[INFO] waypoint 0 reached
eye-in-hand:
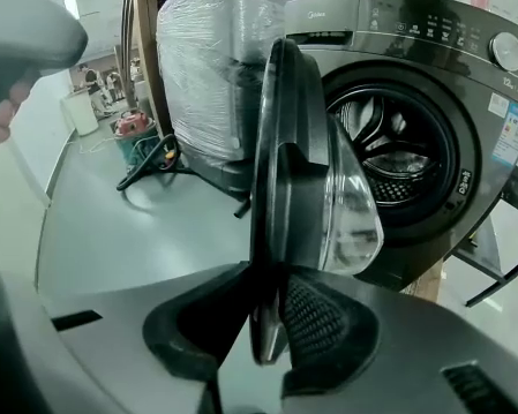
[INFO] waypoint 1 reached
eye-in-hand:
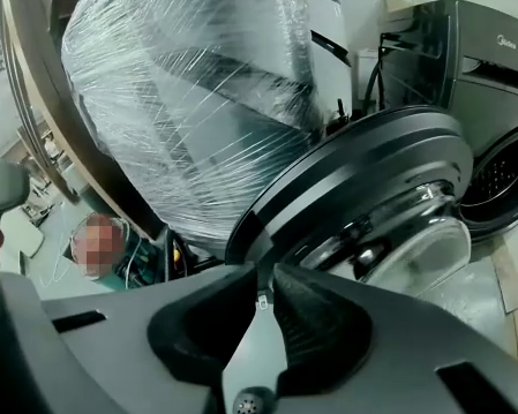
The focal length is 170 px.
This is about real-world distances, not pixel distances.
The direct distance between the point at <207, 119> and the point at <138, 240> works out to 28.7 inches.
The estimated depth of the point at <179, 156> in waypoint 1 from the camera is 14.8 inches.
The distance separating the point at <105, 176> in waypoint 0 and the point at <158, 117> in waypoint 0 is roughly 27.2 inches.
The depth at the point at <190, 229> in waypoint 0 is 34.3 inches.
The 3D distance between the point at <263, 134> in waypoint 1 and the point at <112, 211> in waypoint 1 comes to 40.7 inches.
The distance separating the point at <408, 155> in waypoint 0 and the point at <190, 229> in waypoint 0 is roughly 43.2 inches.
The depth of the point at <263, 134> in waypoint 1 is 12.6 inches.
